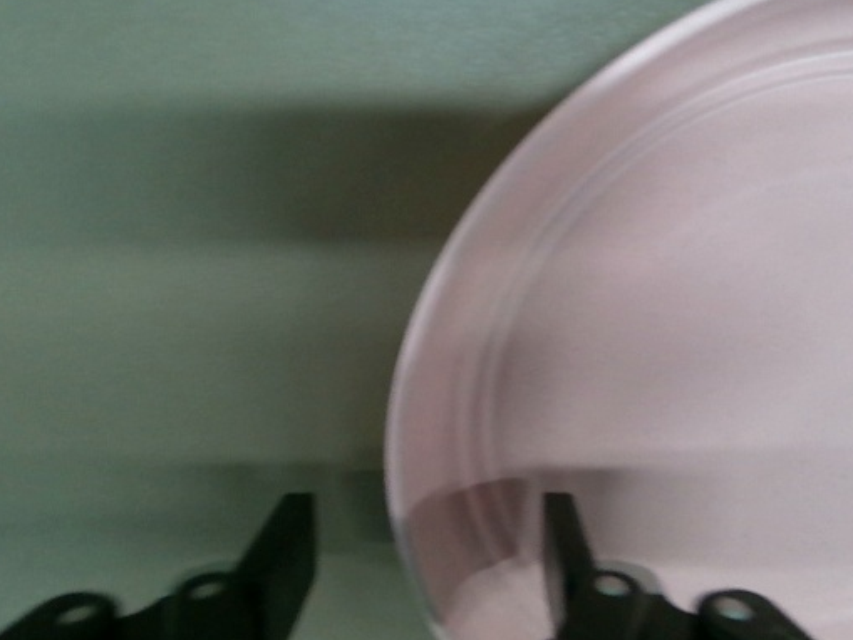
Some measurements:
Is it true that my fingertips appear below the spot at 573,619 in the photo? no
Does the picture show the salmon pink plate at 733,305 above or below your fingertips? above
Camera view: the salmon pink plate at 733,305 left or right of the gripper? right
